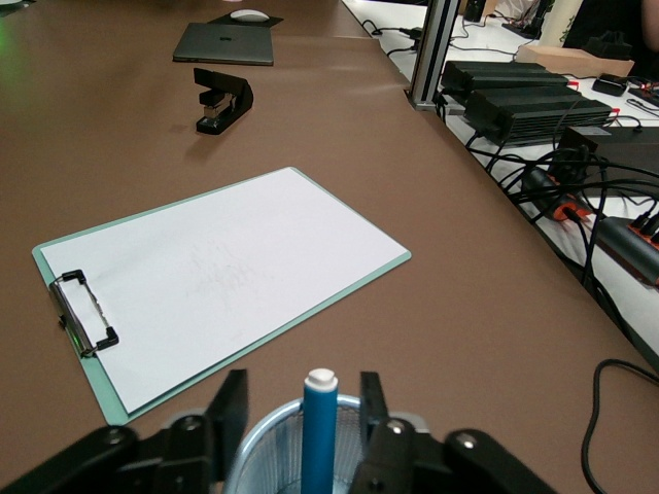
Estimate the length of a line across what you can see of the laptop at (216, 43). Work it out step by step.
Physical size ≈ 21.2 cm
Edges: (179, 41), (271, 46)
Size in pixels = √((271 - 179)² + (46 - 41)²) = 92 px
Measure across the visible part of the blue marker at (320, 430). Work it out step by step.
Physical size ≈ 1.4 cm
Edges: (303, 430), (335, 431)
Size in pixels = √((335 - 303)² + (431 - 430)²) = 32 px
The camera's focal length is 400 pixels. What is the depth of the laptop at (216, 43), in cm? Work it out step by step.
Depth = focal length · physical size / size in pixels = 400 · 21.2 / 92 = 92.2 cm
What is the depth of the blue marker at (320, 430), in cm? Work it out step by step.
Depth = focal length · physical size / size in pixels = 400 · 1.4 / 32 = 17.5 cm
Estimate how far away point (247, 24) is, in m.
1.166
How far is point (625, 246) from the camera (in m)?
0.467
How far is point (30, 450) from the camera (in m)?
0.247
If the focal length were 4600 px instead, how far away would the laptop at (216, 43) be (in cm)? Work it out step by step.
Depth = focal length · physical size / size in pixels = 4600 · 21.2 / 92 = 1060.0 cm
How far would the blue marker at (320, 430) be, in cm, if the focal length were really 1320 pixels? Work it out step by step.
Depth = focal length · physical size / size in pixels = 1320 · 1.4 / 32 = 57.7 cm
